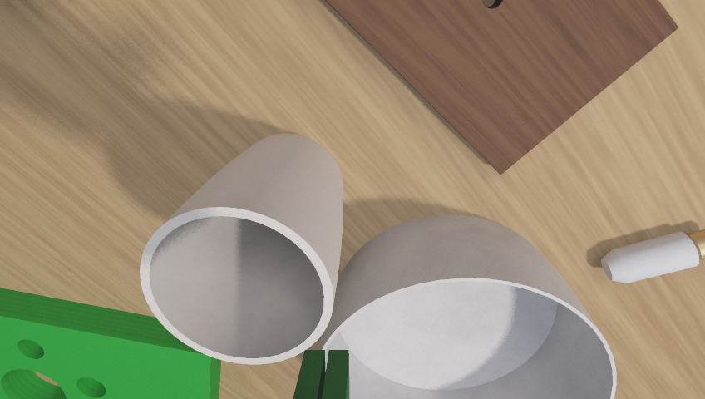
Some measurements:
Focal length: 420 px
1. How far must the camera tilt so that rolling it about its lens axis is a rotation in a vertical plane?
About 64 deg
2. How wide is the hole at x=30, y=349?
About 17 mm
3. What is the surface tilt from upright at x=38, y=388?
About 0 deg
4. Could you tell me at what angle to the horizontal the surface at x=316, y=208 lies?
About 89 deg
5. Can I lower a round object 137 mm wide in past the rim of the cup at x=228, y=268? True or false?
False
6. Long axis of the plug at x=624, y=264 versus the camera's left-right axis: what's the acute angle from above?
About 22 deg
